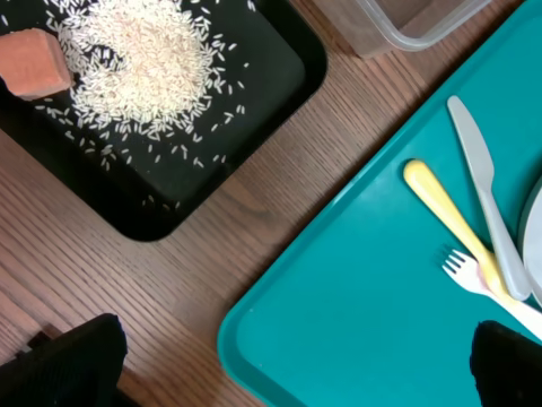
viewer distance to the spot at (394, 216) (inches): 11.7
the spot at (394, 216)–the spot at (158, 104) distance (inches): 8.0
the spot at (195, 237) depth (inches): 11.9
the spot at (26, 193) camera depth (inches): 11.5
